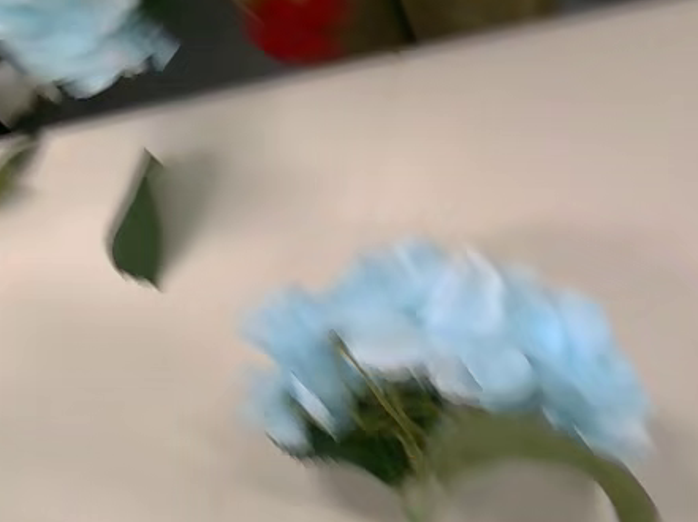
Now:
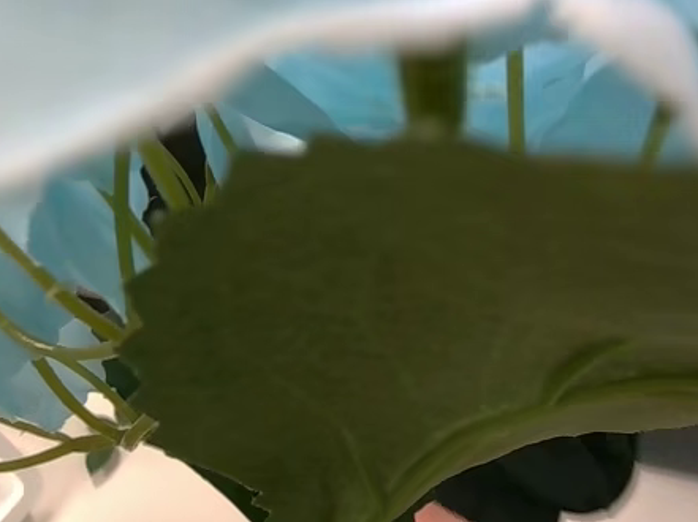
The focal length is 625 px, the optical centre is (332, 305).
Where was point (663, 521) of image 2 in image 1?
[549, 89]
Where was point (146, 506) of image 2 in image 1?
[15, 286]
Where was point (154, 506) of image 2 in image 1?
[23, 284]
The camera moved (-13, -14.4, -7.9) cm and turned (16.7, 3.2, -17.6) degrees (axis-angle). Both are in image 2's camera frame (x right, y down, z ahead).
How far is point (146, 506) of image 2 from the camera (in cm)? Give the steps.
Match in image 1: (15, 286)
Lens distortion: small
With the camera's turn undone = (15, 286) rotated by (-16.7, -3.2, 17.6) degrees = (-40, 364)
Parallax in x = -40 − 146 = -186 px
Pixels from centre = -40 − 332 = -372 px
Depth = (focal length × move right − pixels from centre × move ahead) / parallax = (625 × (-13) − (-372) × (-7.9)) / (-186) = (-8125 − 2938.8) / (-186) = -11063.8 / (-186) = 59.5 cm
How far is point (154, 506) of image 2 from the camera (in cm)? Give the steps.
Match in image 1: (23, 284)
Lens distortion: small
With the camera's turn undone = (23, 284) rotated by (-16.7, -3.2, 17.6) degrees = (-32, 365)
Parallax in x = -32 − 154 = -186 px
Pixels from centre = -32 − 332 = -364 px
Depth = (focal length × move right − pixels from centre × move ahead) / parallax = (625 × (-13) − (-364) × (-7.9)) / (-186) = (-8125 − 2875.6) / (-186) = -11000.6 / (-186) = 59.1 cm
